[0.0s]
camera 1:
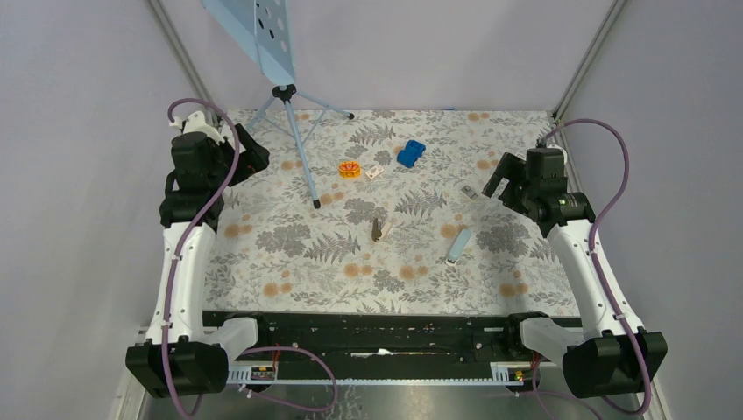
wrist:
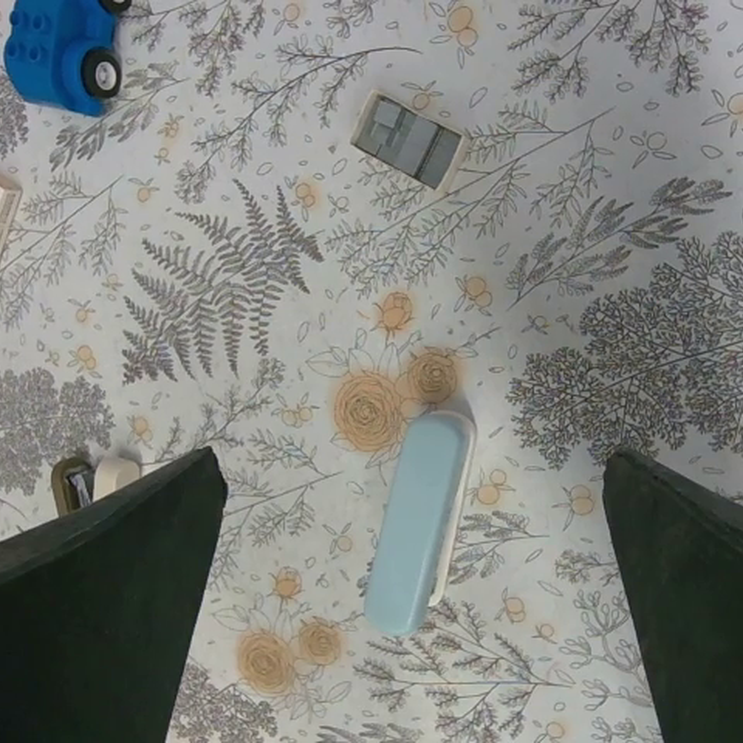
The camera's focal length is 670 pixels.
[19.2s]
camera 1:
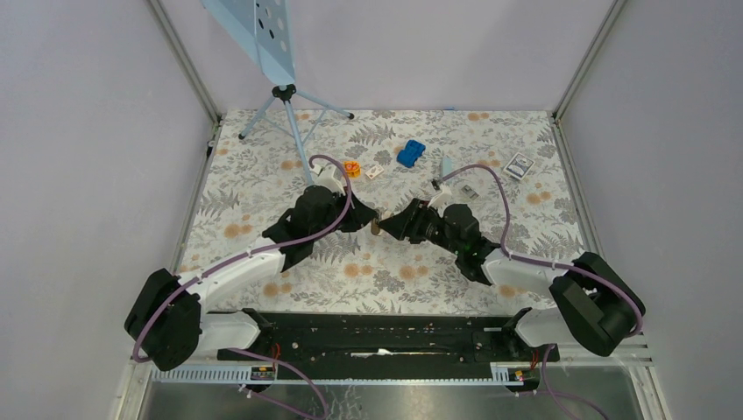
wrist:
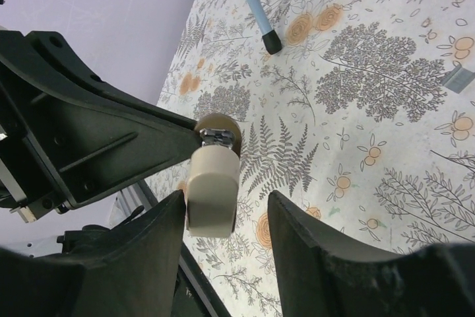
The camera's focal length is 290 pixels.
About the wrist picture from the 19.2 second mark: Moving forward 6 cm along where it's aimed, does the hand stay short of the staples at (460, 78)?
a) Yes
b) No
a
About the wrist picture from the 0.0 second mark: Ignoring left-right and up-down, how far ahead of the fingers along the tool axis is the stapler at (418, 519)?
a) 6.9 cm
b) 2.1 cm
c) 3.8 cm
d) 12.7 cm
a
